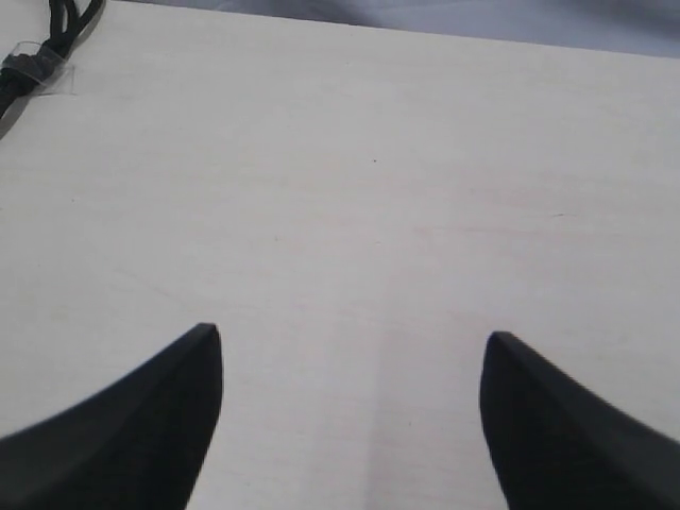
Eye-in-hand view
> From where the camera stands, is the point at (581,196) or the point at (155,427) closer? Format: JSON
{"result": "point at (155,427)"}
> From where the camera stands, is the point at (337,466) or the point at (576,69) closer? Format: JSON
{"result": "point at (337,466)"}
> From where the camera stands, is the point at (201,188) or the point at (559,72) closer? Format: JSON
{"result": "point at (201,188)"}
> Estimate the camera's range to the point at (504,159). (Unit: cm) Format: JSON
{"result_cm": 37.1}
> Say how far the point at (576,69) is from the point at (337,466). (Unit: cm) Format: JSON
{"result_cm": 35.6}
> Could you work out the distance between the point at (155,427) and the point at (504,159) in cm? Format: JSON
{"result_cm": 33.3}
